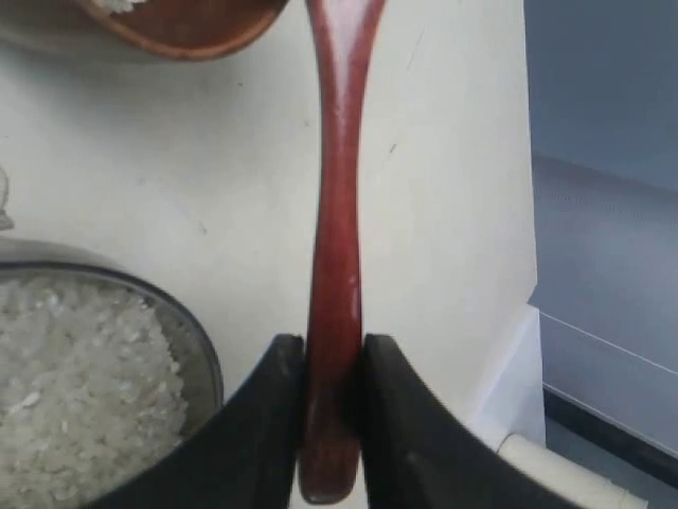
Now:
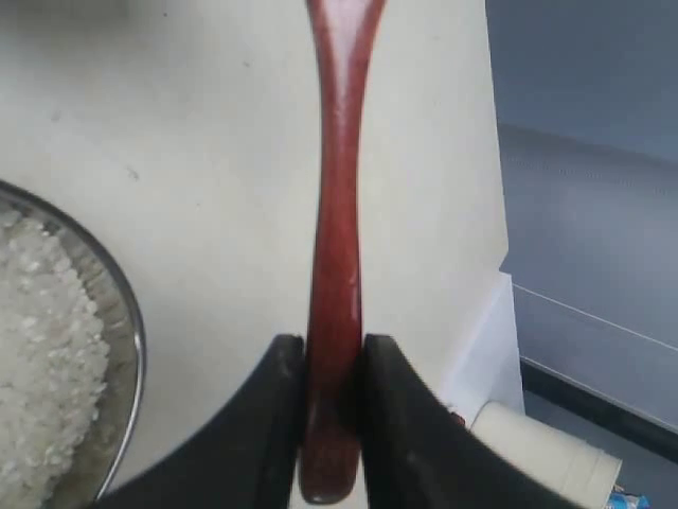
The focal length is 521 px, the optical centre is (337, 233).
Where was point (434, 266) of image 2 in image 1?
[466, 302]
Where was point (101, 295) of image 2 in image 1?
[183, 355]
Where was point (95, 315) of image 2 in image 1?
[177, 374]
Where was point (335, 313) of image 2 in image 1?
moved
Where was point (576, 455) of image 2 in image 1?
[599, 494]
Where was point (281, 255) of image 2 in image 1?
hidden
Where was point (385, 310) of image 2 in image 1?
[417, 346]
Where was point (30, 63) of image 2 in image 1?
[125, 137]
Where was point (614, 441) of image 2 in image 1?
[635, 475]
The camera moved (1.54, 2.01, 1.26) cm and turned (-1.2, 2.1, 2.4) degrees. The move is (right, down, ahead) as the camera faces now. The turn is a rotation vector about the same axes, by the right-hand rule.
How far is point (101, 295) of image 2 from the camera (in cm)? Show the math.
Match in image 1: (183, 355)
Lens distortion: small
With the camera's turn undone = (183, 355) rotated by (1.2, -2.1, -2.4) degrees = (168, 352)
Parallax in x = 168 - 101 = 67 px
Pixels from centre = 168 - 337 = -169 px
Depth = (focal length · move right - pixels from centre · move ahead) / parallax = (521 · 1.54 - (-169) · 1.26) / 67 = (802.34 - (-212.94)) / 67 = 1015.28 / 67 = 15.2 cm
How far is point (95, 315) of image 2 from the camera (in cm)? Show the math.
Match in image 1: (177, 374)
Lens distortion: small
With the camera's turn undone = (177, 374) rotated by (1.2, -2.1, -2.4) degrees = (163, 371)
Parallax in x = 163 - 95 = 68 px
Pixels from centre = 163 - 337 = -174 px
Depth = (focal length · move right - pixels from centre · move ahead) / parallax = (521 · 1.54 - (-174) · 1.26) / 68 = (802.34 - (-219.24)) / 68 = 1021.58 / 68 = 15.0 cm
